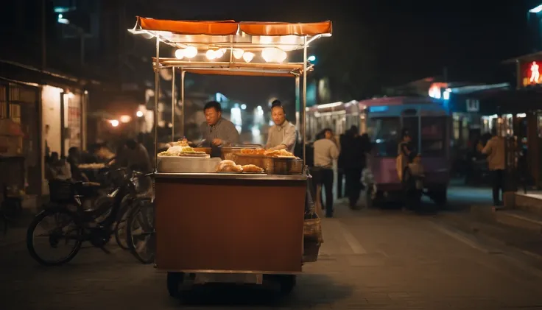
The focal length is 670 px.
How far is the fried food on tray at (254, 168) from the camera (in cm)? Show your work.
Edges: (242, 169), (263, 169)
Physical size ~ 23.3 cm
Size in pixels = 263 - 242 = 21 px
Depth = focal length * physical size / size in pixels = 670 * 23.3 / 21 = 743.4 cm
